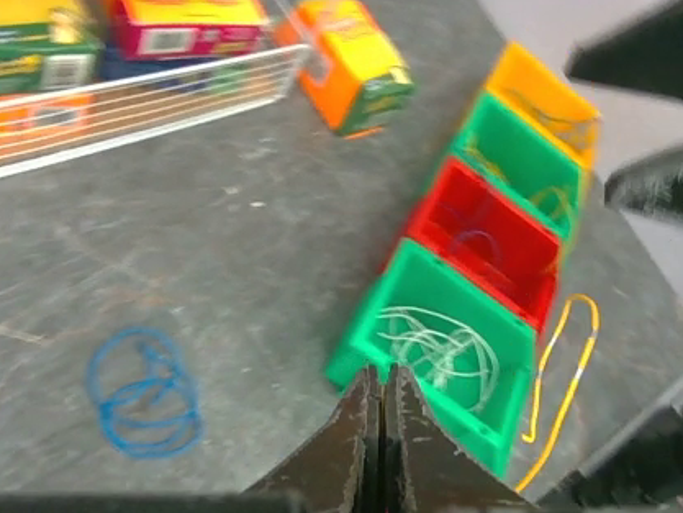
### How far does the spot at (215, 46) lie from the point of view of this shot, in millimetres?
521mm

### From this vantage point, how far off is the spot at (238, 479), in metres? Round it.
0.08m

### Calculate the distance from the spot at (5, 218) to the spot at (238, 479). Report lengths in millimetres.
457mm

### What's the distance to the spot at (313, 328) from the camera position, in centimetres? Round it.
54cm

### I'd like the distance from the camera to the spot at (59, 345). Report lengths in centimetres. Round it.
45cm

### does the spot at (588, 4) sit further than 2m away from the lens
Nope

